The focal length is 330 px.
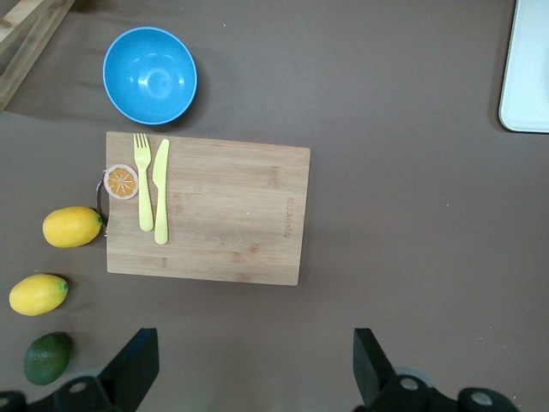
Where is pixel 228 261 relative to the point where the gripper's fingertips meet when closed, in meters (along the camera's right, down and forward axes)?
(-0.073, 0.026, 0.405)

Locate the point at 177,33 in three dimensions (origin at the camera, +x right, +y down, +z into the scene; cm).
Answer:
(-15.5, -27.5, 51.6)

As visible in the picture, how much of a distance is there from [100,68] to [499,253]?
750 millimetres

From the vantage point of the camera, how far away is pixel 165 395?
0.618 metres

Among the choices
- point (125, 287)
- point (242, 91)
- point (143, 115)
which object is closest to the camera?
point (143, 115)

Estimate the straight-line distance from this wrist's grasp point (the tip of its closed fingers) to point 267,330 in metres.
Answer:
0.467

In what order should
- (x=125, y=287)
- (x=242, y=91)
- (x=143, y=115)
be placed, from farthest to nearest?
(x=125, y=287) > (x=242, y=91) > (x=143, y=115)

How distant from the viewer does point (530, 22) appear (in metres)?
0.529

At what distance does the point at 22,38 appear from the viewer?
49.3 cm

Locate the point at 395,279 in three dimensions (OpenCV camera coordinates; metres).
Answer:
(0.214, 0.126, 0.598)

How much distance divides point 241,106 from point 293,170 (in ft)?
0.441

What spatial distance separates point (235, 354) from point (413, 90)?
0.557 metres

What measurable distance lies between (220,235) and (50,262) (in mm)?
301

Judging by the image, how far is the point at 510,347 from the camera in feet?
2.065

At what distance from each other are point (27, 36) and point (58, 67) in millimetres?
50

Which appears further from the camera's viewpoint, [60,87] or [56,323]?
[56,323]

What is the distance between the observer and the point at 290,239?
56.7 cm

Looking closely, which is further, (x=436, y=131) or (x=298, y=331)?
(x=298, y=331)

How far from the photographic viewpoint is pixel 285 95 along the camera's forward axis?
0.539m

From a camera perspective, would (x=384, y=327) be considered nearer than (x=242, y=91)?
No

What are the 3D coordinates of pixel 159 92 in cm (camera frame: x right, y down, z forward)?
(-18.5, -18.5, 52.1)

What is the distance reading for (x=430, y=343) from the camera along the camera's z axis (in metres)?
0.622

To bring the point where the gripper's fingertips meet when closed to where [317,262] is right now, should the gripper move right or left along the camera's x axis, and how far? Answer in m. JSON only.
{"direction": "right", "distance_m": 0.082}

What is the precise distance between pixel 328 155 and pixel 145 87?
312 millimetres

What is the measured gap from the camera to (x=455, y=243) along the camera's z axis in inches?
23.25

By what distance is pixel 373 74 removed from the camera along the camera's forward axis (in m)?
0.538

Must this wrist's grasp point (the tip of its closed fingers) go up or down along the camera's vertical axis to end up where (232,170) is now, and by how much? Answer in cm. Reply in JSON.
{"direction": "up", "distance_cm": 12.6}
